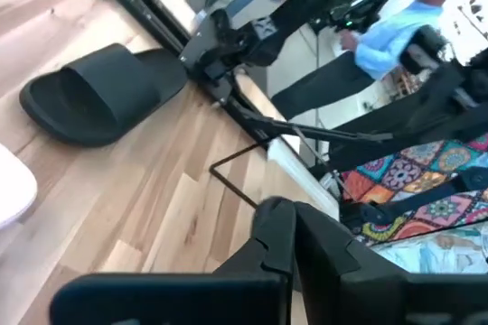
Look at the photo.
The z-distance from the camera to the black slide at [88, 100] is 33.8 cm.
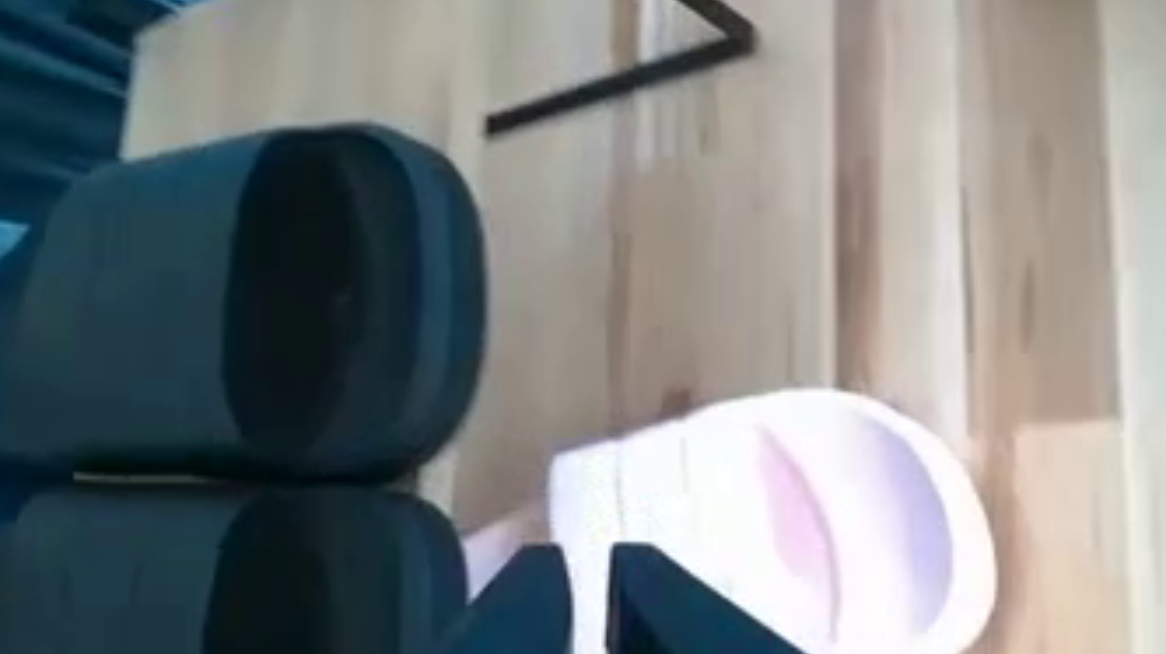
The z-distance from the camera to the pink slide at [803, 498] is 35.2 cm.
